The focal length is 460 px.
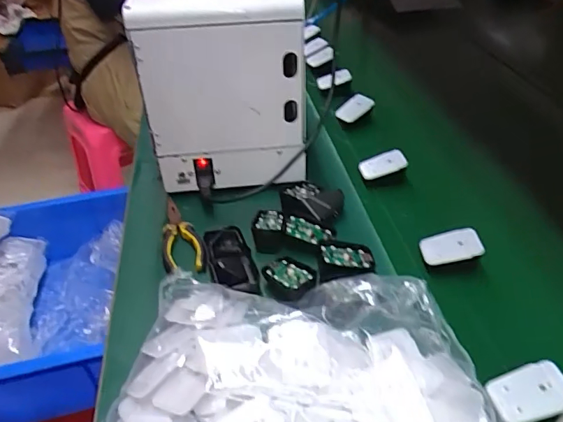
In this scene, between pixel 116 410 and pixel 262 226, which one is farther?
pixel 262 226

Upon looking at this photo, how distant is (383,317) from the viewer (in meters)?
0.44

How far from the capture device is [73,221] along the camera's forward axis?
0.92m

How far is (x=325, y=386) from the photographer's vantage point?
1.345 feet

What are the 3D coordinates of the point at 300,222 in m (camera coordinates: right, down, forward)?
(0.025, 0.015, 0.599)

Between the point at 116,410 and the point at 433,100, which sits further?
the point at 433,100

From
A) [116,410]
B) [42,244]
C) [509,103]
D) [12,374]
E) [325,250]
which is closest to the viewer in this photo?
[116,410]

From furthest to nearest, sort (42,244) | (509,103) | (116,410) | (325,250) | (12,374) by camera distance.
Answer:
(509,103)
(42,244)
(12,374)
(325,250)
(116,410)

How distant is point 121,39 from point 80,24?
0.389 feet

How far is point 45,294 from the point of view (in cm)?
88.5

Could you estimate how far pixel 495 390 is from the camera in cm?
43.0

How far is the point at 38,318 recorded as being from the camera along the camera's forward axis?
83.6 cm

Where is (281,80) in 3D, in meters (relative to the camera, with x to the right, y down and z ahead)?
(0.000, -0.168, 0.598)

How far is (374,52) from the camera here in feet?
4.23

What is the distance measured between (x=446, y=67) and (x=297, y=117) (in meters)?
0.77

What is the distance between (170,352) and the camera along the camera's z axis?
0.46m

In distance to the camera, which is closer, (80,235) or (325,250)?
(325,250)

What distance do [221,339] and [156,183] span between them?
1.218ft

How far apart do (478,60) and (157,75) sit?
912 mm

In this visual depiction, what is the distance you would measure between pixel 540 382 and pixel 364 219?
283 millimetres

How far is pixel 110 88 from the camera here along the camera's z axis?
52.17 inches

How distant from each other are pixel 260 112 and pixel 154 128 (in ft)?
0.48

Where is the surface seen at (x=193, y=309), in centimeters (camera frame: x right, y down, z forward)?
(-9.3, 10.4, 49.0)
